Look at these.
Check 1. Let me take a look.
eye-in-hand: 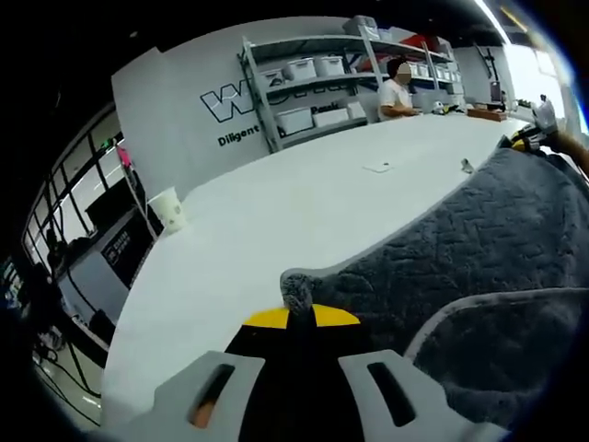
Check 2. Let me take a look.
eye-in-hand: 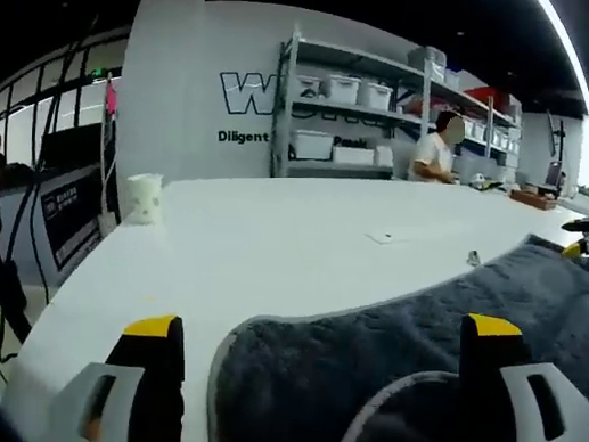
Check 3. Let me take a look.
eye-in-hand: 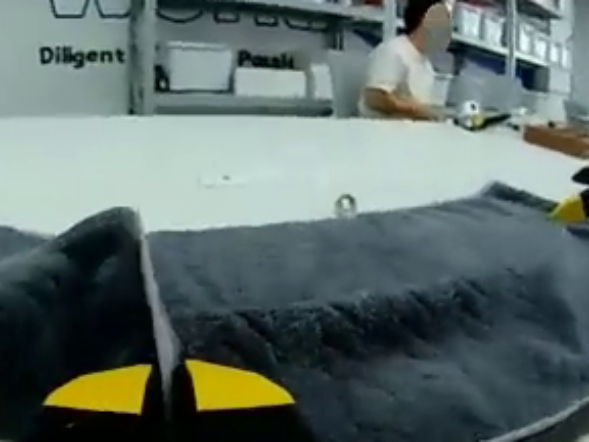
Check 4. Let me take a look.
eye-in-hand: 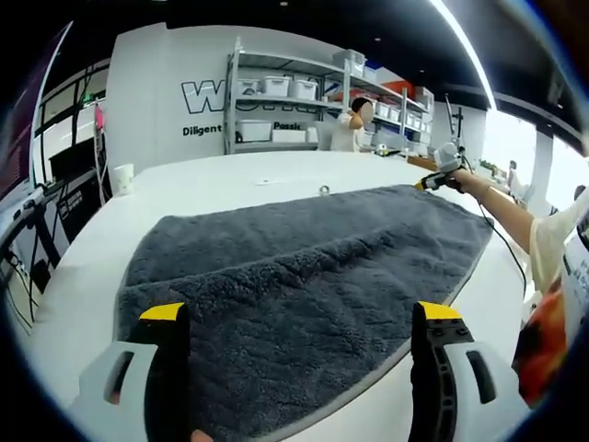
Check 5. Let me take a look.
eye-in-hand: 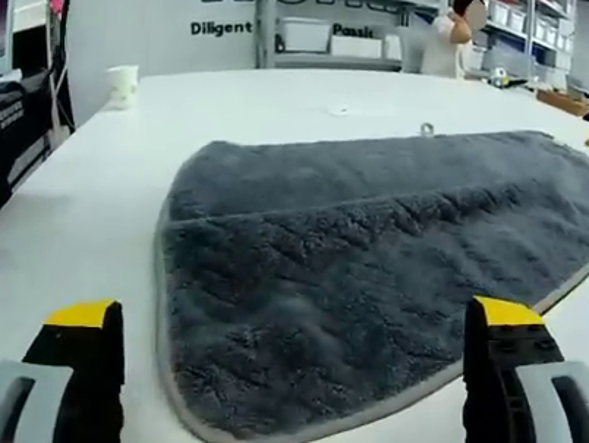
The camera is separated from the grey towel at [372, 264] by 20 cm.
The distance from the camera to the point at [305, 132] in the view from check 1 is 204 cm.
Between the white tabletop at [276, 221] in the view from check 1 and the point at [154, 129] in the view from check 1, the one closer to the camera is the white tabletop at [276, 221] in the view from check 1.
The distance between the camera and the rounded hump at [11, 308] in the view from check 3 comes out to 15 cm.
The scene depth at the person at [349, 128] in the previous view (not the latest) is 179 cm.
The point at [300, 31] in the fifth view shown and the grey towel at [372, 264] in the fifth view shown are 240 cm apart.
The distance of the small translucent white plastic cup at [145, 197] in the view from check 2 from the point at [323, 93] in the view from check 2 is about 206 cm.
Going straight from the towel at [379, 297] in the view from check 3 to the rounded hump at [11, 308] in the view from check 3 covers 18 cm.
